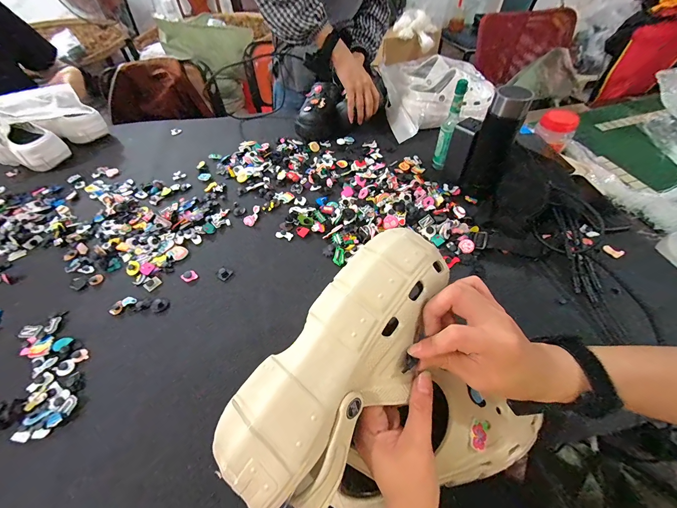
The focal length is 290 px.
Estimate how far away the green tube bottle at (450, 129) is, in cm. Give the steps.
Opposite edges: (463, 78), (435, 169)
Actual size ~ 20.5 cm
Apparent size = sqrt((463 - 435)**2 + (169 - 78)**2) = 95 px
Distance from the camera = focal length * actual size / apparent size = 290 * 20.5 / 95 = 62.6 cm
